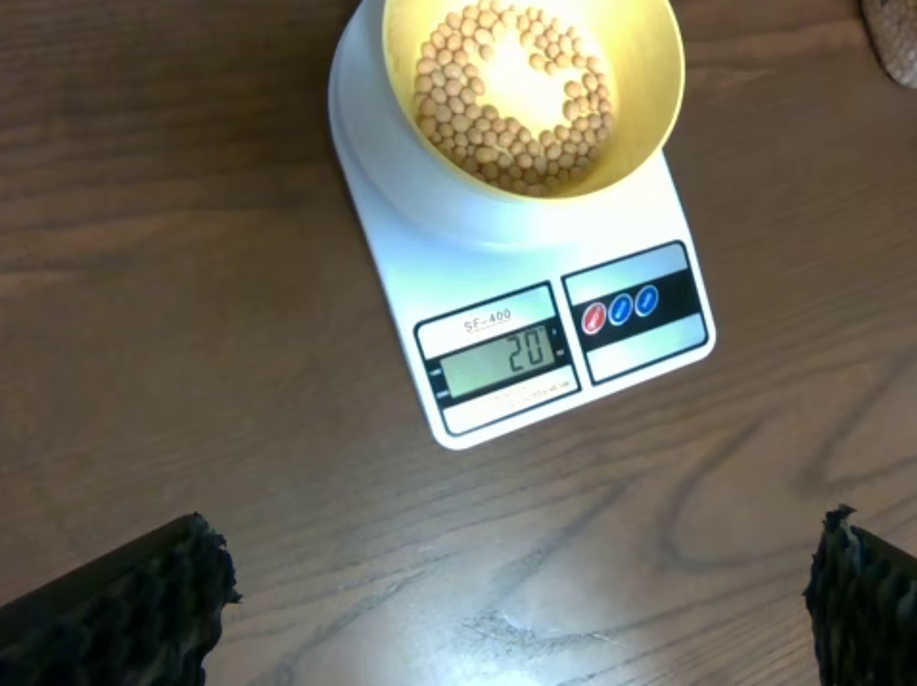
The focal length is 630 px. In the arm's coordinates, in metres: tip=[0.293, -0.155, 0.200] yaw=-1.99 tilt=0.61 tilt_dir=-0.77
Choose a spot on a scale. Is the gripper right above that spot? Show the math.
Scale: pixel (547, 296)
Spot straight below the gripper: (418, 459)
Offset right in the image ≈ 0.056 m
Offset up in the image ≈ 0.078 m
Image right, in the arm's axes = (cos(yaw), sin(yaw)) = (cos(-1.99), sin(-1.99)) = (-0.407, -0.913)
Image up, in the arm's axes = (-sin(yaw), cos(yaw)) = (0.913, -0.407)
Move = offset right × image right + offset up × image up = 0.056 × (-0.407, -0.913) + 0.078 × (0.913, -0.407) = (0.048, -0.083) m
Goal = tip + move = (0.293, -0.155) + (0.048, -0.083) = (0.341, -0.238) m
Distance to move = √(0.048² + (-0.083)²) = 0.096 m
Lined up (within 0.02 m)? 0.096 ≥ 0.02, so no
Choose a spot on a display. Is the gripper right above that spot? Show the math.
Display: pixel (505, 359)
Spot straight below the gripper: (418, 459)
Offset right in the image ≈ 0.037 m
Offset up in the image ≈ 0.047 m
Image right, in the arm's axes = (cos(yaw), sin(yaw)) = (cos(-1.99), sin(-1.99)) = (-0.407, -0.913)
Image up, in the arm's axes = (-sin(yaw), cos(yaw)) = (0.913, -0.407)
Move = offset right × image right + offset up × image up = 0.037 × (-0.407, -0.913) + 0.047 × (0.913, -0.407) = (0.028, -0.053) m
Goal = tip + move = (0.293, -0.155) + (0.028, -0.053) = (0.321, -0.208) m
Distance to move = √(0.028² + (-0.053)²) = 0.060 m
Lined up (within 0.02 m)? 0.060 ≥ 0.02, so no
